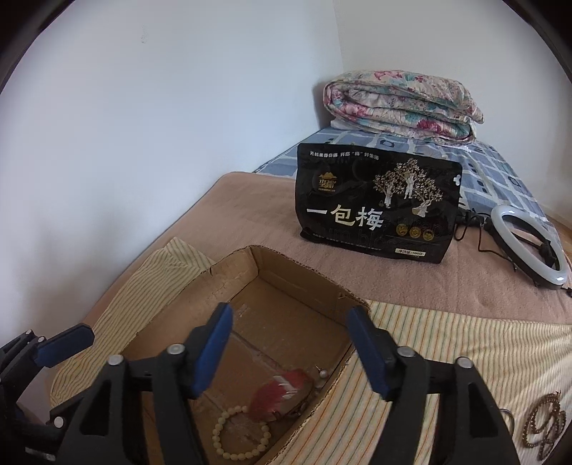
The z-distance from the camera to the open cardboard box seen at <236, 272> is 27cm.
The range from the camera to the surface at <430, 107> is 64cm.
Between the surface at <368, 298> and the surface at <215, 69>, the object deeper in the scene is the surface at <215, 69>.
